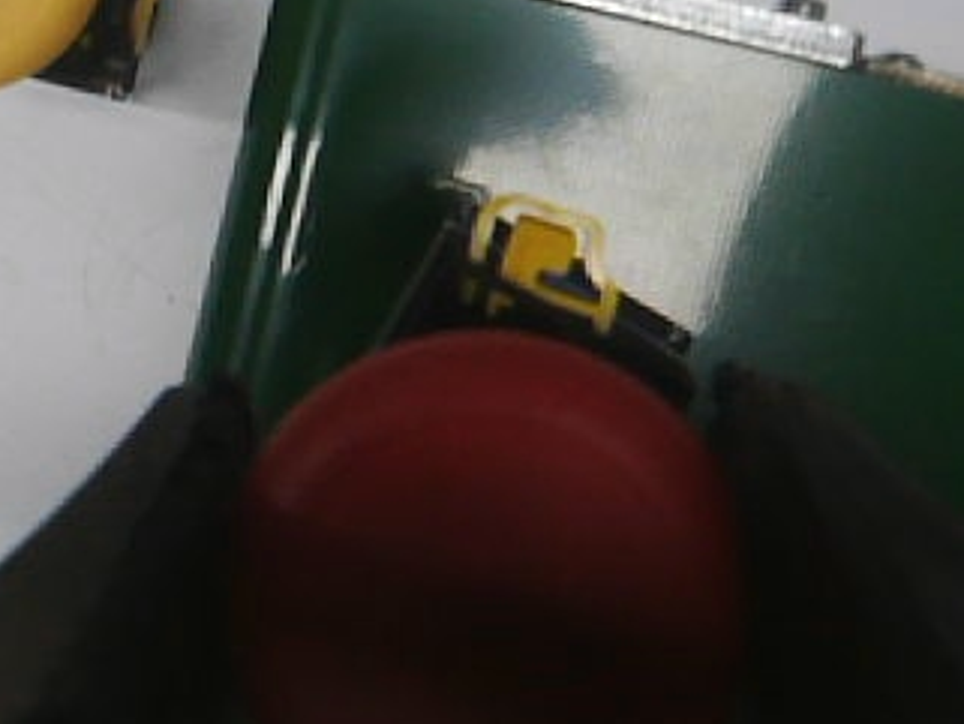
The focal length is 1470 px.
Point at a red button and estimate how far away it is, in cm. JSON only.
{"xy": [488, 557], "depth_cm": 10.9}
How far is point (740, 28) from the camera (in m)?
0.199
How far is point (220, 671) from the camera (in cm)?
11.5
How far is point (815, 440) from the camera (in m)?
0.111
